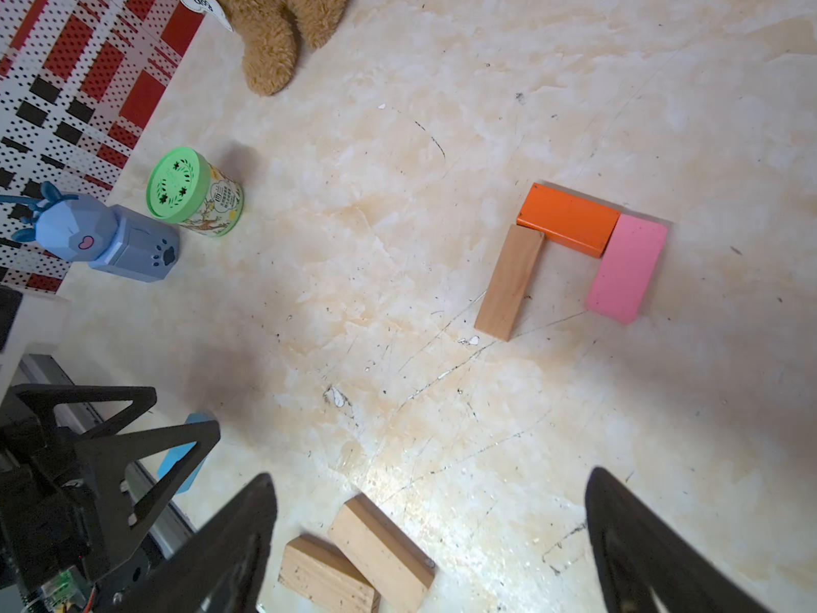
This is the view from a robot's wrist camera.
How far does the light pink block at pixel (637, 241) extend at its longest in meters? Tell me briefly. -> It measures roughly 0.06m.
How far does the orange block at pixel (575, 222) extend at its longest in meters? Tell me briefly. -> It measures roughly 0.06m.
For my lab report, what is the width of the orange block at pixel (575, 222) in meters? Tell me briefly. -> Around 0.03m across.
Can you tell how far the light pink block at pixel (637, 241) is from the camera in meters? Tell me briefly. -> Maybe 0.22m.
